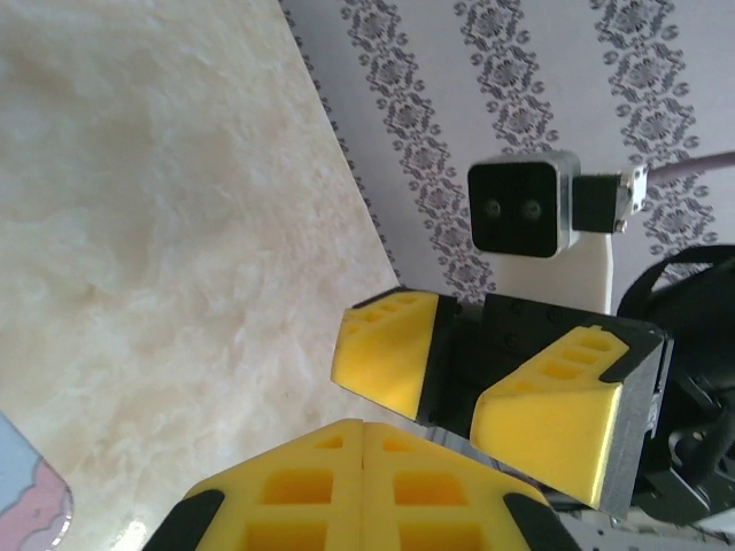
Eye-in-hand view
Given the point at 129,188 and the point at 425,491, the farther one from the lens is the point at 129,188.
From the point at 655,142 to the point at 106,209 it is 566 millimeters.
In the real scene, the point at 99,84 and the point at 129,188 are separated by 71 millimeters, point to point.
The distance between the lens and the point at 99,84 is 293 millimeters.
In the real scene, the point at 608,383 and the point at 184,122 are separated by 342 millimeters, point to point.
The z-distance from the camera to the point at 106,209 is 277 millimeters.
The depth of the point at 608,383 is 119 millimeters.
